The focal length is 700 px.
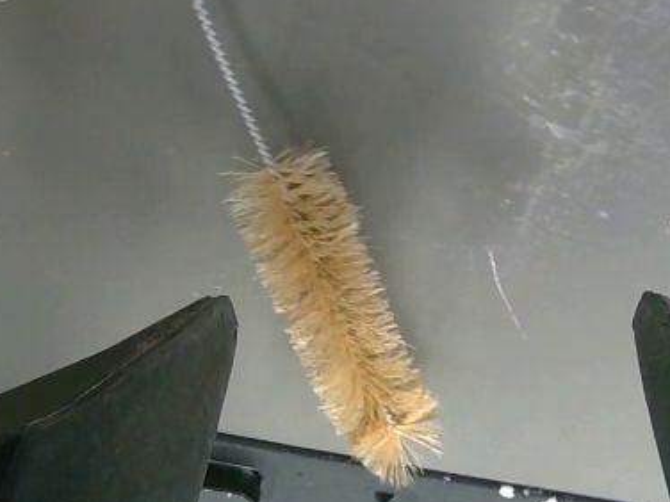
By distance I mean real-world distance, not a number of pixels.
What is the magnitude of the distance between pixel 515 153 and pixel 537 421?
91mm

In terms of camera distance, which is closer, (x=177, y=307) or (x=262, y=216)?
(x=262, y=216)

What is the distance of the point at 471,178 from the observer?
0.566ft

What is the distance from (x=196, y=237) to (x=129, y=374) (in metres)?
0.08

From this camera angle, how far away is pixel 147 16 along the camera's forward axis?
0.499 feet

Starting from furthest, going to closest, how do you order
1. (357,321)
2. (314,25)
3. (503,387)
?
(503,387) → (357,321) → (314,25)

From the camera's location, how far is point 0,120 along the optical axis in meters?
0.16

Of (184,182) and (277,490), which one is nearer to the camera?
(184,182)

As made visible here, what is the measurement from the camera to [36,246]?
17.9cm

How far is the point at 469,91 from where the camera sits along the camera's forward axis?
162 millimetres

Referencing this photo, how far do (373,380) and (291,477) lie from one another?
57 mm

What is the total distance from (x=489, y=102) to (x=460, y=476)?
125 millimetres

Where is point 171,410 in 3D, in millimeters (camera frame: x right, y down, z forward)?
(-27, 26, 121)

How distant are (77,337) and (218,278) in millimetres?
41

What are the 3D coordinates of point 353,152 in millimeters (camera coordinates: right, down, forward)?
(5, -24, 169)

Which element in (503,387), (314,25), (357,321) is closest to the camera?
(314,25)

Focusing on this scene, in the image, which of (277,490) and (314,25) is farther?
(277,490)

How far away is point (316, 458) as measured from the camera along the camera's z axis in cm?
21.7

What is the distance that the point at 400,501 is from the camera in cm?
22.6

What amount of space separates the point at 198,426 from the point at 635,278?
4.92 inches

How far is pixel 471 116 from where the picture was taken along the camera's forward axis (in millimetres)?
165

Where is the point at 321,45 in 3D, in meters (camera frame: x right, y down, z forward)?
(-0.003, -0.046, 0.155)

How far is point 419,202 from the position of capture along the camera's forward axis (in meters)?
0.17
